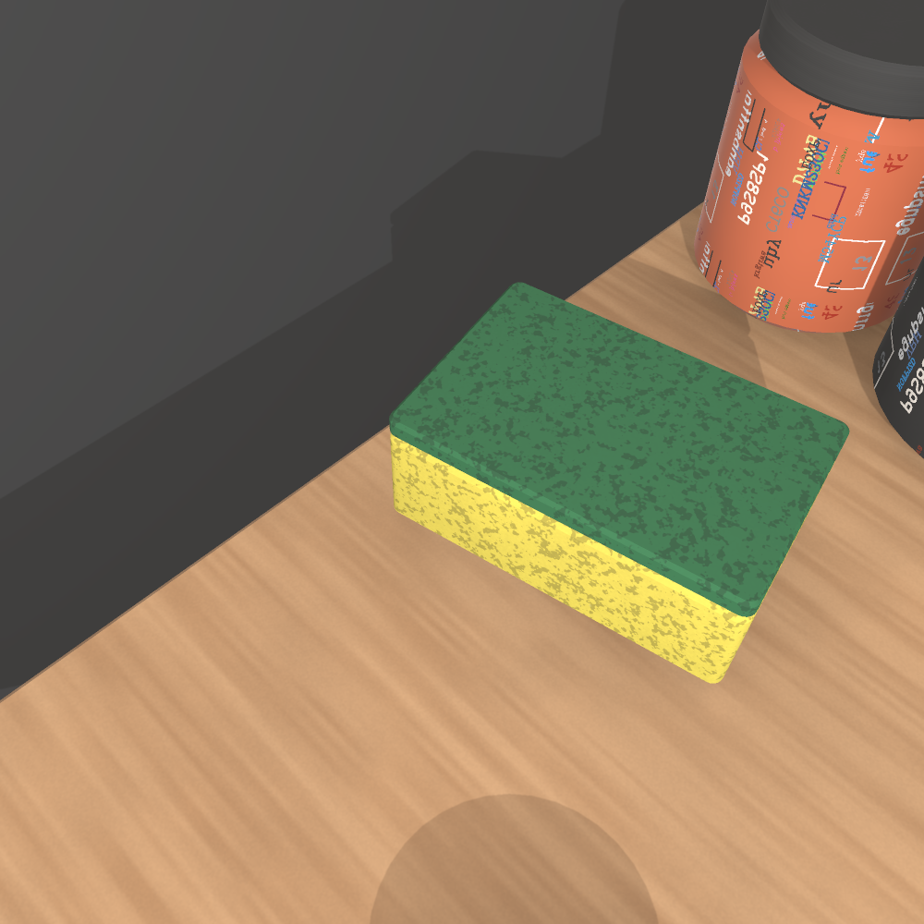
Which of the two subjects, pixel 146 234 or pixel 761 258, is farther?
pixel 146 234

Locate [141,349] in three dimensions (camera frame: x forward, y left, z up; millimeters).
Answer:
(378, 124, 43)

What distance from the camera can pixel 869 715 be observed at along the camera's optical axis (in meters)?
0.24

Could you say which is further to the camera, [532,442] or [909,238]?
[909,238]

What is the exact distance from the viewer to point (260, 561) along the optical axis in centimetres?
26.4

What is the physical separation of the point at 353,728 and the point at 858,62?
21.2cm

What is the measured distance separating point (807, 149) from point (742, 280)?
0.170 feet

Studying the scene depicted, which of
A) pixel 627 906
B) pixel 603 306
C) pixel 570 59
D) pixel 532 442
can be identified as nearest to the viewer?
pixel 627 906

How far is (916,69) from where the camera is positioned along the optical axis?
9.85 inches

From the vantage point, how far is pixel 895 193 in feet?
0.90

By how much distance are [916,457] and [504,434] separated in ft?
0.44

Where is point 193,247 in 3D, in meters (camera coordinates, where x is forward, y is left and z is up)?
(0.367, 0.101, 0.081)

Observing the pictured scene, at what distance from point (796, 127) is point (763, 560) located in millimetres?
128

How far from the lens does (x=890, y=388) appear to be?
0.29 m

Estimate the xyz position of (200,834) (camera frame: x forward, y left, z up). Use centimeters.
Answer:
(21.8, 5.8, -8.3)

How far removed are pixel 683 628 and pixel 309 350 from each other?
27.0 cm

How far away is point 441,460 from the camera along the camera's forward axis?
24.2cm

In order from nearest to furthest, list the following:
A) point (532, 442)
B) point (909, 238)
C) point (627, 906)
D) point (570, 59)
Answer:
point (627, 906)
point (532, 442)
point (909, 238)
point (570, 59)

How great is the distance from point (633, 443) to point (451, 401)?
1.84 inches

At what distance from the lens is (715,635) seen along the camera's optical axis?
8.93 inches

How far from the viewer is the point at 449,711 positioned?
0.24 metres

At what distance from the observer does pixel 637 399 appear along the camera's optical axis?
9.84 inches
